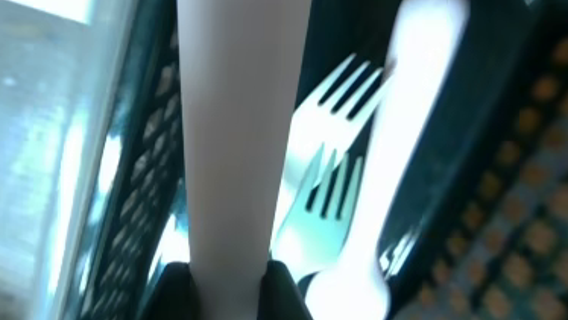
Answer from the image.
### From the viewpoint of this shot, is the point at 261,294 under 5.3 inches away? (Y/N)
Y

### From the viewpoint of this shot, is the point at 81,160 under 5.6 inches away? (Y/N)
N

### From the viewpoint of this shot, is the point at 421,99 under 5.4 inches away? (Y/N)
N

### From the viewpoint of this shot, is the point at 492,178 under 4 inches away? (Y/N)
N

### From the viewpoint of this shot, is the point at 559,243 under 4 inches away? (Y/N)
N

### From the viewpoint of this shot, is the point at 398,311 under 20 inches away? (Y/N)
Y

